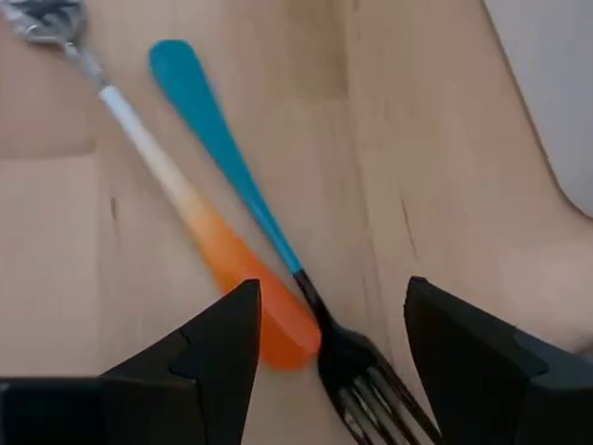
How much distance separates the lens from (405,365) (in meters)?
0.132

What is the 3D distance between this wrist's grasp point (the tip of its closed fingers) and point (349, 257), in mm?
32

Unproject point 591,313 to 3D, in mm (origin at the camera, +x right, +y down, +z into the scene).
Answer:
(111, 34, 147)

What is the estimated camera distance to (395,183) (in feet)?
0.490

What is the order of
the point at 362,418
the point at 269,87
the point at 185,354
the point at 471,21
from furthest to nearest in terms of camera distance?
the point at 471,21 → the point at 269,87 → the point at 362,418 → the point at 185,354

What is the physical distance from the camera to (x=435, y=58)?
16.8 cm

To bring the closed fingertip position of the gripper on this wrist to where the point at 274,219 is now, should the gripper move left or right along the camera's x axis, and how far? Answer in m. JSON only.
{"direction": "left", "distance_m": 0.019}

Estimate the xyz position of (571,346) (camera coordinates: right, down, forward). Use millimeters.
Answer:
(100, 45, 143)

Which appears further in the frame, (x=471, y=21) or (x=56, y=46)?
(x=471, y=21)

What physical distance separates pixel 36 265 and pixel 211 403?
9.1 cm

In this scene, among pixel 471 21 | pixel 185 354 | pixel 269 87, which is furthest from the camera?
pixel 471 21

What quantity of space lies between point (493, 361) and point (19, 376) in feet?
0.421

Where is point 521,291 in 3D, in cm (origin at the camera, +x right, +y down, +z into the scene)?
(8.3, 2.5, 14.6)

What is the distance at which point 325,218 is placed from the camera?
0.465 feet

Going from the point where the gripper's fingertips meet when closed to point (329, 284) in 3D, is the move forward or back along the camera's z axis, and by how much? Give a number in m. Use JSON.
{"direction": "forward", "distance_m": 0.027}

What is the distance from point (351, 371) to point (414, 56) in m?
0.127

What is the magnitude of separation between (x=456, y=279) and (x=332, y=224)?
0.161 ft

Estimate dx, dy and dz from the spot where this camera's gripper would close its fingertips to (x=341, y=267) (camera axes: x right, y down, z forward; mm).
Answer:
(4, -4, 29)

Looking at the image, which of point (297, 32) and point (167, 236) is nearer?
point (167, 236)

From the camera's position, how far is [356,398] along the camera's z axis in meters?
0.126

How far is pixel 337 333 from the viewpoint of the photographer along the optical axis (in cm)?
13.1

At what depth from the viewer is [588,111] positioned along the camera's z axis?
137mm

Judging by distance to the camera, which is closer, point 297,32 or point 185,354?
point 185,354

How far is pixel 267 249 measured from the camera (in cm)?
13.6

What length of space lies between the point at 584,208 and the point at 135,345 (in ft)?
0.553

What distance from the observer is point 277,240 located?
134mm

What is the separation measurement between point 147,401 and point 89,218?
104 millimetres
